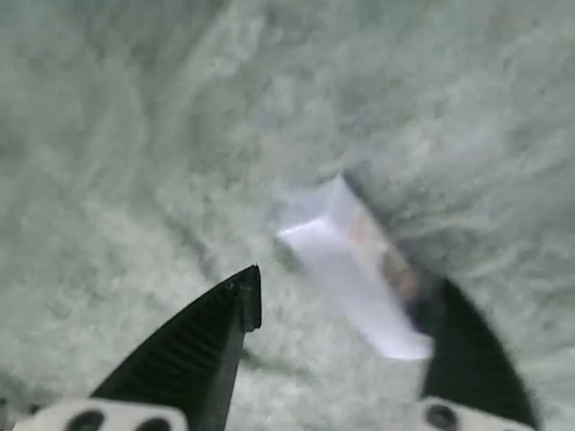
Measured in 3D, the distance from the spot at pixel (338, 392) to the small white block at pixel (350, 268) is 3 inches.
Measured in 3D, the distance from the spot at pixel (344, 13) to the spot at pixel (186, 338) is 3 inches.
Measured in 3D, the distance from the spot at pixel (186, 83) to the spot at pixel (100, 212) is 2 inches.
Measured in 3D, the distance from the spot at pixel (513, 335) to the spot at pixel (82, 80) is 6 inches.
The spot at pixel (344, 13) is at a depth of 3 inches.
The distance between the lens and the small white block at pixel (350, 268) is 5 inches.
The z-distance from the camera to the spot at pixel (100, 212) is 5 inches.
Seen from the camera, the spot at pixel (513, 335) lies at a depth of 5 inches.
